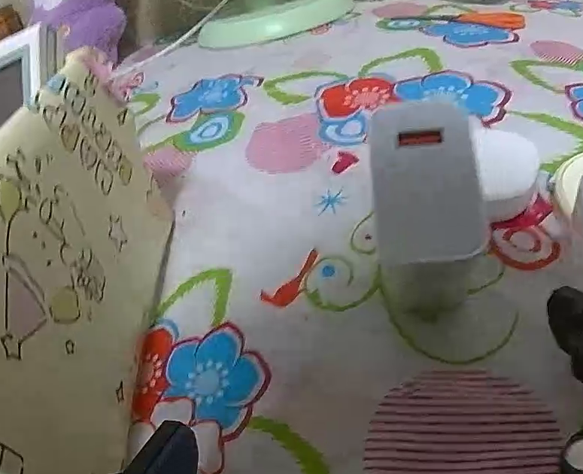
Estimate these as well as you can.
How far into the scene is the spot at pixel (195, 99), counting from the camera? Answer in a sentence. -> Looking through the camera, the spot at pixel (195, 99) is about 35 cm away.
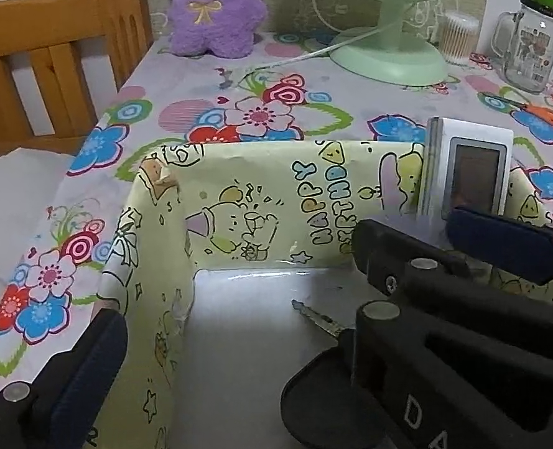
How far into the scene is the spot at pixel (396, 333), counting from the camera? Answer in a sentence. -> Looking through the camera, the spot at pixel (396, 333) is about 6 cm away.
